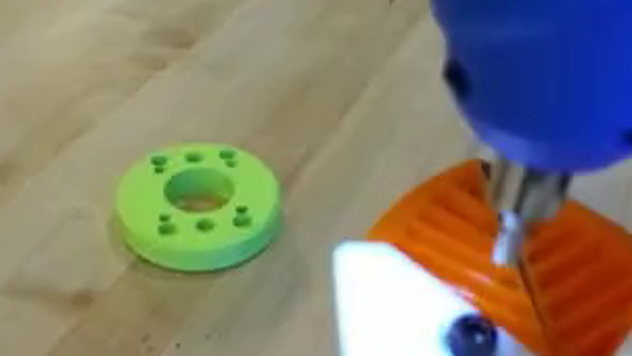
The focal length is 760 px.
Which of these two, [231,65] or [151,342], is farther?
[231,65]

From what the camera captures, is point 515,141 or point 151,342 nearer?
point 515,141

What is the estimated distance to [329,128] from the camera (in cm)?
50.4

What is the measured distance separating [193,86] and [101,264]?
0.581 ft

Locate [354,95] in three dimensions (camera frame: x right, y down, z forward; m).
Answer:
(0.027, -0.059, 0.537)

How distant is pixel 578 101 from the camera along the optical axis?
9.1 centimetres

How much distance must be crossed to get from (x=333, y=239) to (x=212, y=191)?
0.07 m

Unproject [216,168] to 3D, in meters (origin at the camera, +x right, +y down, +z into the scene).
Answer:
(-0.057, -0.005, 0.432)

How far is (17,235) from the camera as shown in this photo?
0.41 m

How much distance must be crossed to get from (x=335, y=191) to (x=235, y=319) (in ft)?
0.37

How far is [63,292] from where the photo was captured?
37.9 centimetres

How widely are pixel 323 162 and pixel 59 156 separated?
16.2cm

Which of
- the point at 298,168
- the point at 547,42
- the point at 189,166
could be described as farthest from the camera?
the point at 298,168

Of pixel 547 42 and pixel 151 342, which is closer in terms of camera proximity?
pixel 547 42

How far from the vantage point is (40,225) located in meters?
0.41

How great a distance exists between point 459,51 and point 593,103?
1.7 cm

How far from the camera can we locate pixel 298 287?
15.44 inches

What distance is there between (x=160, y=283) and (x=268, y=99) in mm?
181

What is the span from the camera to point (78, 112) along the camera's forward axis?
50.1 centimetres

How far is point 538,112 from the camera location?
9.4 cm

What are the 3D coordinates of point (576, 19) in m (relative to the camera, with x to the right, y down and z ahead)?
(0.029, -0.017, 0.084)

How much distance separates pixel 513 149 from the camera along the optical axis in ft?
0.33

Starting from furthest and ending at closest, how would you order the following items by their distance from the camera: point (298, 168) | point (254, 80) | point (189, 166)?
point (254, 80)
point (298, 168)
point (189, 166)
